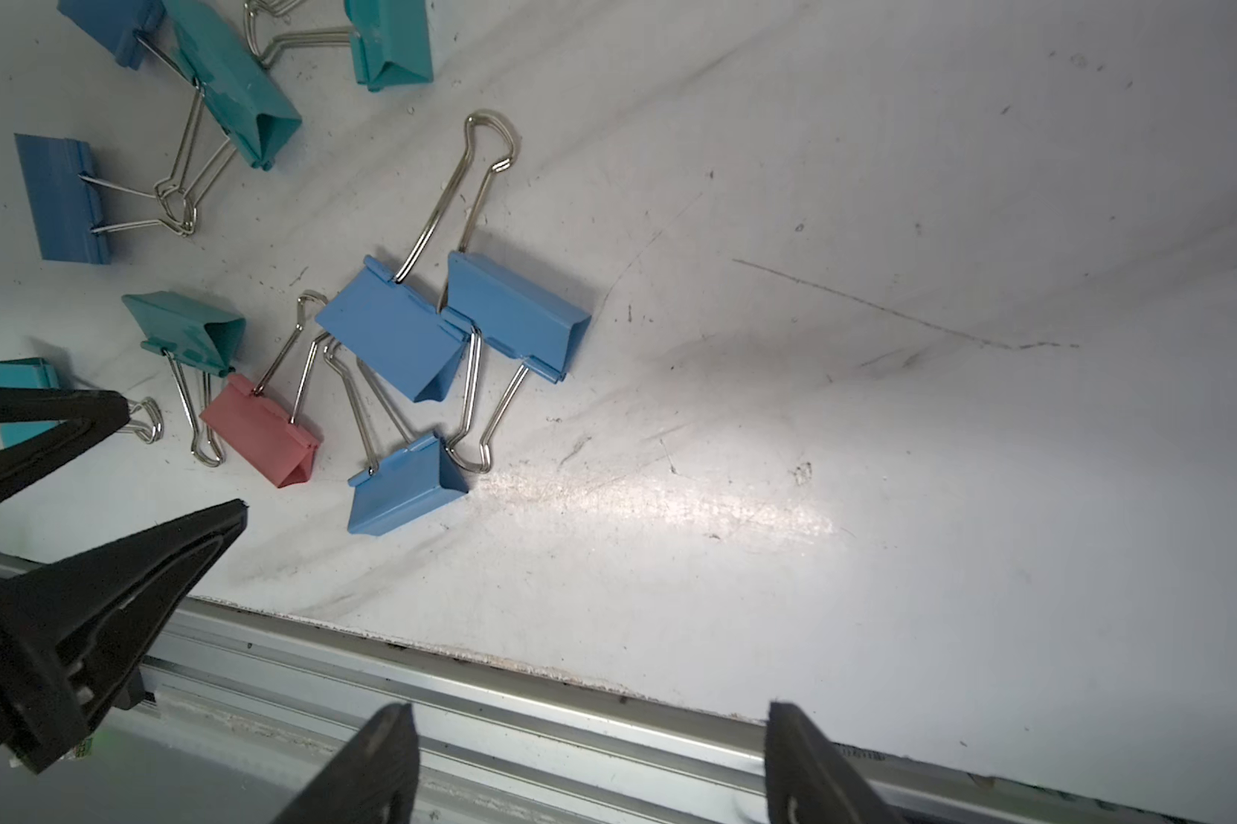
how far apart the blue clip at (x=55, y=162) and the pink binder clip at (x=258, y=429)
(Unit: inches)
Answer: 5.6 in.
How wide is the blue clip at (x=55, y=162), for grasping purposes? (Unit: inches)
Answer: 1.2 in.
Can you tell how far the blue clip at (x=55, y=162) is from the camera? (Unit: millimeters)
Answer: 225 mm.
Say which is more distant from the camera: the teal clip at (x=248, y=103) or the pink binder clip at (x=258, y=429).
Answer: The pink binder clip.
